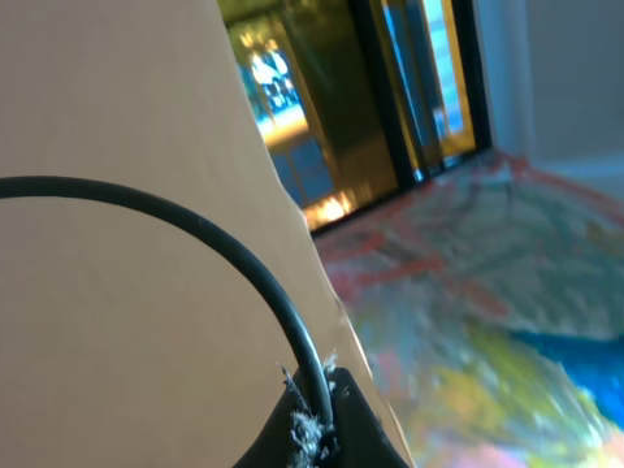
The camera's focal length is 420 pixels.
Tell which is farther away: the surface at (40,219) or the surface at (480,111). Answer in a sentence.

It would be the surface at (480,111).

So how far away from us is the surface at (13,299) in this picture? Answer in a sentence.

Its depth is about 433 mm.

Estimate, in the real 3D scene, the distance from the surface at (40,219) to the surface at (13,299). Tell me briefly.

Looks like 91 mm.

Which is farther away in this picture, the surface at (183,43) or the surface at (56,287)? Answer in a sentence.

It would be the surface at (56,287).

